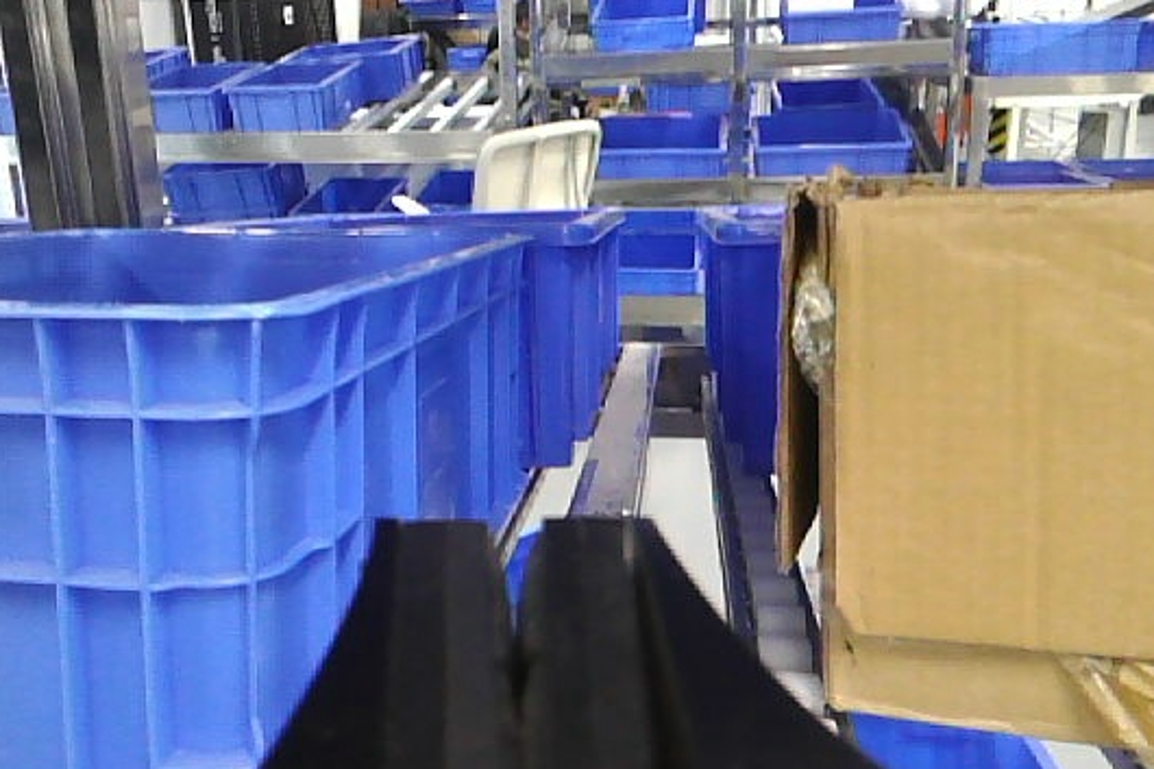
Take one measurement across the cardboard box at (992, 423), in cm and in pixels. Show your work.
Actual span ≈ 19.1 cm
Edges: (992, 192), (992, 728)
Span in the image = 728 − 192 = 536 px
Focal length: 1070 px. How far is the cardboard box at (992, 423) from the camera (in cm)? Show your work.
Depth = focal length × actual span ÷ span in the image = 1070 × 19.1 ÷ 536 = 38.1 cm
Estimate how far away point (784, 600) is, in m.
0.516
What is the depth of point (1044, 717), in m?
0.381
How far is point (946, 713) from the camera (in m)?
0.393
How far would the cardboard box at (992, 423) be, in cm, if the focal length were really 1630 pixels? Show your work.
Depth = focal length × actual span ÷ span in the image = 1630 × 19.1 ÷ 536 = 58.1 cm
